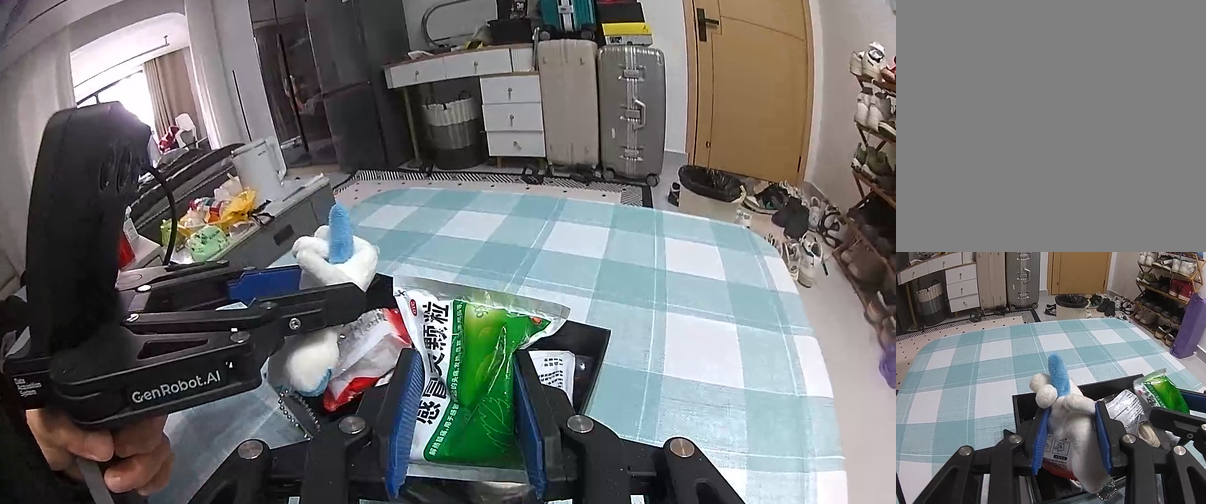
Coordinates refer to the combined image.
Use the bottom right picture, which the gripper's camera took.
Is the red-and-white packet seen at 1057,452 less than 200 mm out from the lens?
Yes
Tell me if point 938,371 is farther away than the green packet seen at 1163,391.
Yes
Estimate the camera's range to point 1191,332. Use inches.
I'd say 37.4 in.
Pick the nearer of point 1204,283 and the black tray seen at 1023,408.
The black tray seen at 1023,408, it seems.
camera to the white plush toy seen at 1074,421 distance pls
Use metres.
Close to 0.110 m.
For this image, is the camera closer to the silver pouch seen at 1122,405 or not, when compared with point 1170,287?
Yes
